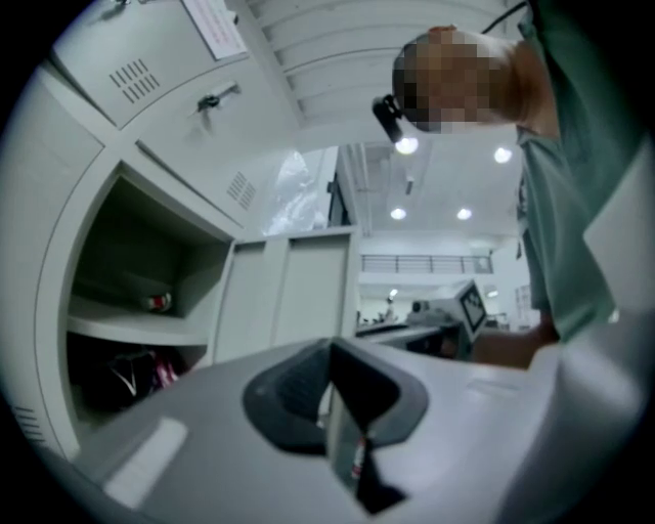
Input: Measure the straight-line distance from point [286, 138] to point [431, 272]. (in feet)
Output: 22.4 ft
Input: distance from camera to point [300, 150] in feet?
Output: 4.2 ft
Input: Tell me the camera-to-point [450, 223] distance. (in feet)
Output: 18.7 ft
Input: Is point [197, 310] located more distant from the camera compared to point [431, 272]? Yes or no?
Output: no
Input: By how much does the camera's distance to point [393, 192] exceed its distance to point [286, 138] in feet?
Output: 14.7 ft
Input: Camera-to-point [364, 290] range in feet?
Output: 21.1 ft
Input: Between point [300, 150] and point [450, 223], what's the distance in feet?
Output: 23.6 ft
